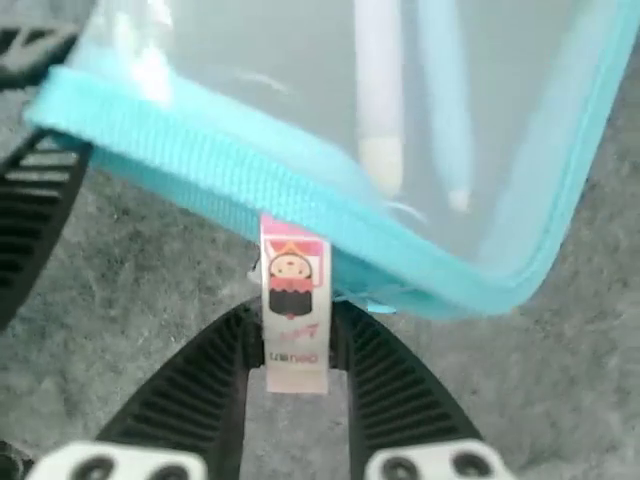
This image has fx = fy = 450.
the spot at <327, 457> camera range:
251 mm
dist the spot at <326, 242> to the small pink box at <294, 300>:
18 mm
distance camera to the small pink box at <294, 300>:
112 mm
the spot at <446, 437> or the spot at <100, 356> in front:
the spot at <446, 437>
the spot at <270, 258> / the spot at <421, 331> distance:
138 mm
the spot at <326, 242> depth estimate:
105 mm
